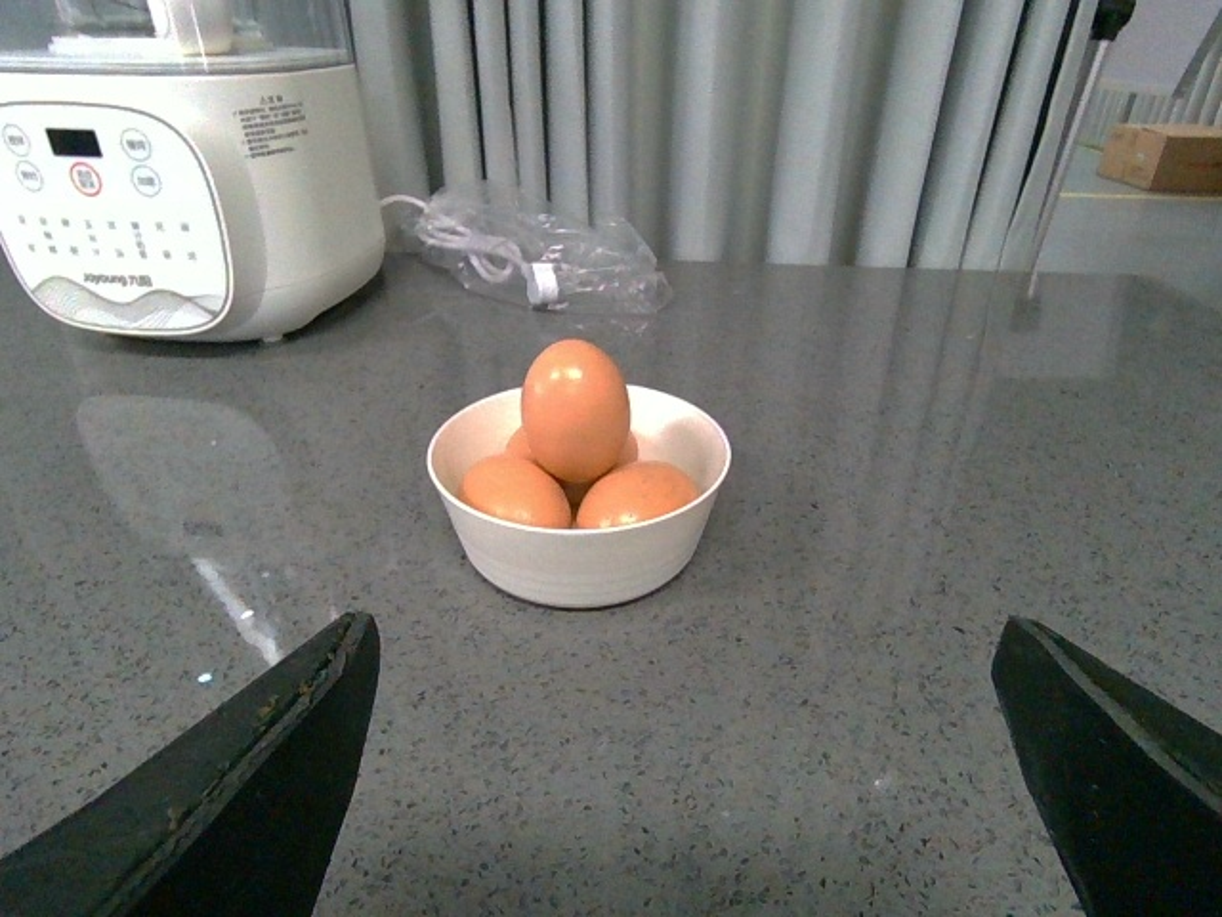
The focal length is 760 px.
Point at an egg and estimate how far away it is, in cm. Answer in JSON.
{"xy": [575, 392], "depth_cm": 28.2}
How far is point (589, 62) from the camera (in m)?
0.63
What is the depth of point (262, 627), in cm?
27.7
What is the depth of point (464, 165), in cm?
67.7
